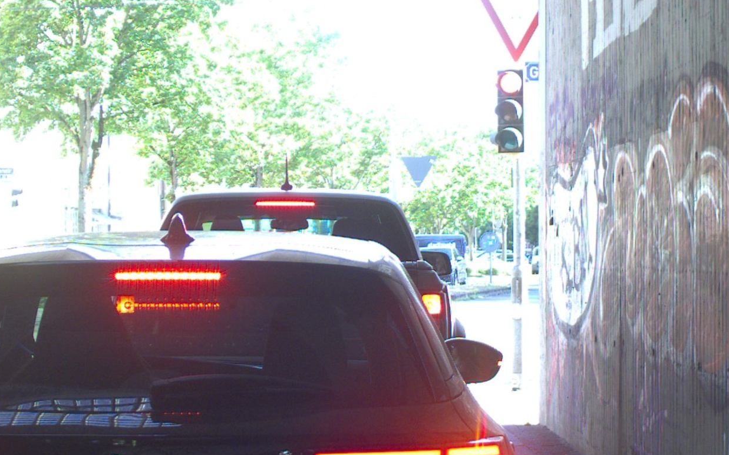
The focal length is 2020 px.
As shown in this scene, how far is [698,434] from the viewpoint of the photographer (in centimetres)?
1000

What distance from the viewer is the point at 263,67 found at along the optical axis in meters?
67.3

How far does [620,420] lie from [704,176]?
3.03 meters

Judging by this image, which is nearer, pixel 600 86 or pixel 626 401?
pixel 626 401

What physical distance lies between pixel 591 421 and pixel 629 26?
294 centimetres

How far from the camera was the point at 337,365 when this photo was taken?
4.64 meters

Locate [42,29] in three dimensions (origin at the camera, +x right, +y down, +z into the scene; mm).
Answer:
(-8671, -5304, 54415)

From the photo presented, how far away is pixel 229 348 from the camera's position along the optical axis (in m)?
4.57

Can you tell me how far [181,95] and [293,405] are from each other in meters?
56.8

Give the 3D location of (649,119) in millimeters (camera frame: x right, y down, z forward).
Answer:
(1612, -607, 11422)

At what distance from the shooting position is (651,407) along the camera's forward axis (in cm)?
1144

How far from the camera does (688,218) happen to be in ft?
33.8

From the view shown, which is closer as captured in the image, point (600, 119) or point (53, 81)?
point (600, 119)

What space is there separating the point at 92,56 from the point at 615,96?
44370mm

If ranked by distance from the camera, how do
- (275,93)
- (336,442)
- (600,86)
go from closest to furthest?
(336,442) < (600,86) < (275,93)

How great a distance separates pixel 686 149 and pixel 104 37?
4827 centimetres

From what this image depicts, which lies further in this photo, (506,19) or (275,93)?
(275,93)

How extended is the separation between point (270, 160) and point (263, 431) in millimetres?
74457

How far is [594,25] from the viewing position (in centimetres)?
1383

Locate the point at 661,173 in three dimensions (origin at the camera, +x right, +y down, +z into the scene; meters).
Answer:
(1.62, -0.29, 11.04)

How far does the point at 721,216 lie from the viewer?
9.45 meters

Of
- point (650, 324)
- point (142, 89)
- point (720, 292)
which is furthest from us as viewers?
point (142, 89)

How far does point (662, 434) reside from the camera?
11061 mm
